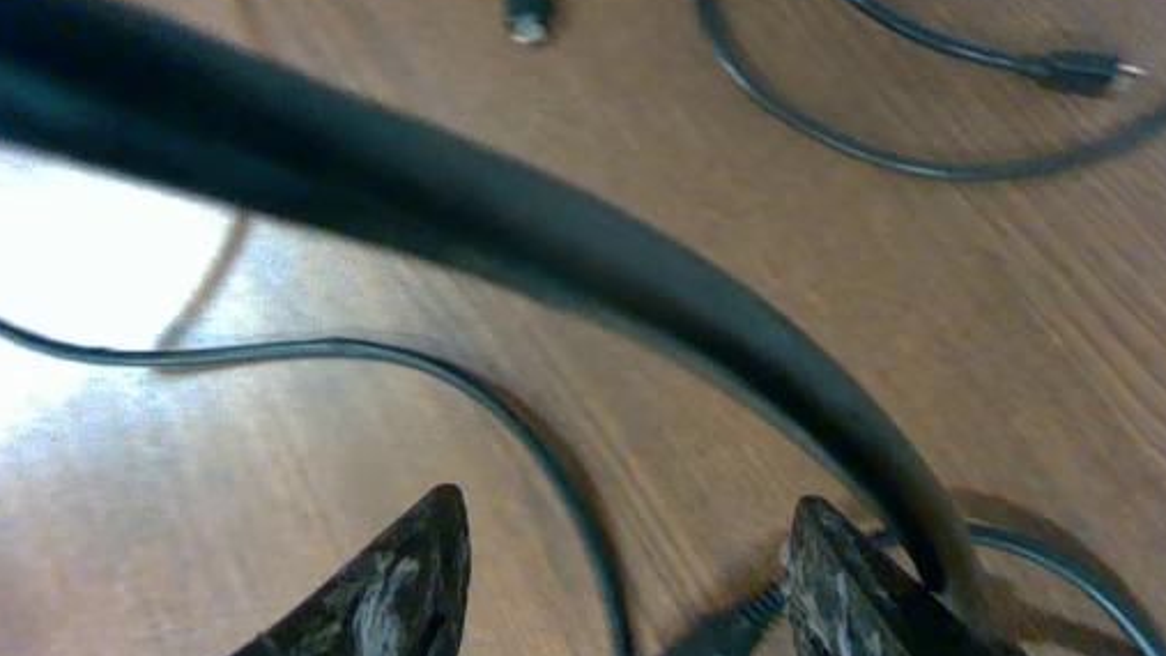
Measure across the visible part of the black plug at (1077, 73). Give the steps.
True span ≈ 3.7 cm
Endpoints: (1033, 73), (1144, 73)
Apparent span = 1144 - 1033 = 111 px
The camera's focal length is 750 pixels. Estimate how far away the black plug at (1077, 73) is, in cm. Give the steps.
Depth = focal length · true span / apparent span = 750 · 3.7 / 111 = 25.0 cm
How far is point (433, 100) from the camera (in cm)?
28.6
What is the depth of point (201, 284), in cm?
28.4
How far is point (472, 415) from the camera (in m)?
0.253
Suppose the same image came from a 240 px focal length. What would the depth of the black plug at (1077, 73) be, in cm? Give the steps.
Depth = focal length · true span / apparent span = 240 · 3.7 / 111 = 8.0 cm
